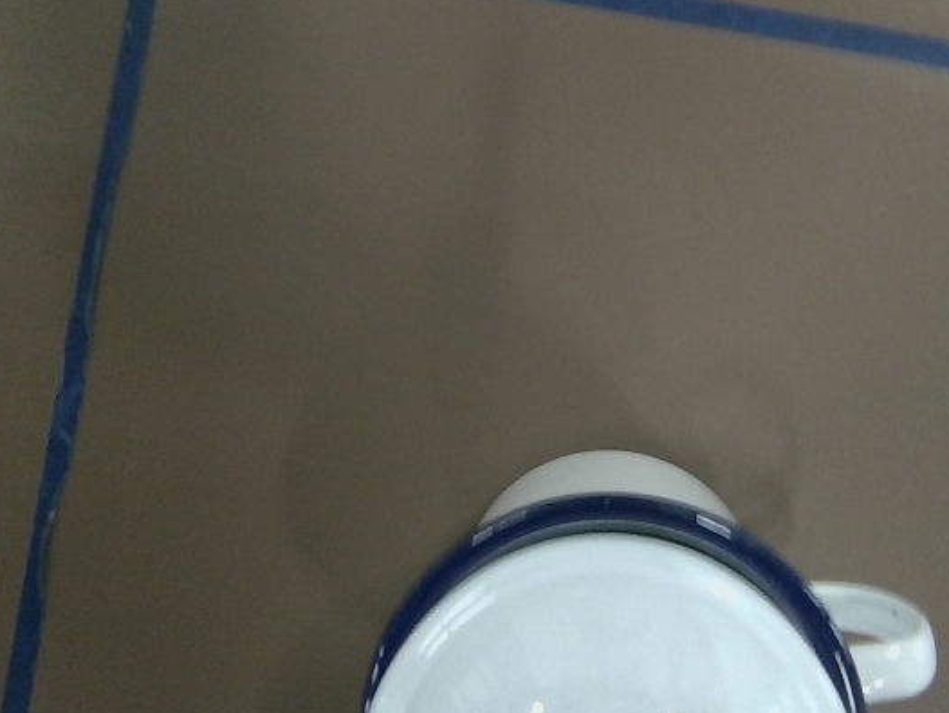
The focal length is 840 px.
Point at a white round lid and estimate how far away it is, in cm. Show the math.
Position in the image: (621, 661)
Opposite edges: (390, 664), (820, 664)
Apparent span = 820 − 390 = 430 px
Actual span ≈ 8.3 cm
Depth = focal length × actual span / apparent span = 840 × 8.3 / 430 = 16.2 cm
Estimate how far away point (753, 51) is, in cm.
28.4
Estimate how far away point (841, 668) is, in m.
0.184
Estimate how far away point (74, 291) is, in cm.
28.9
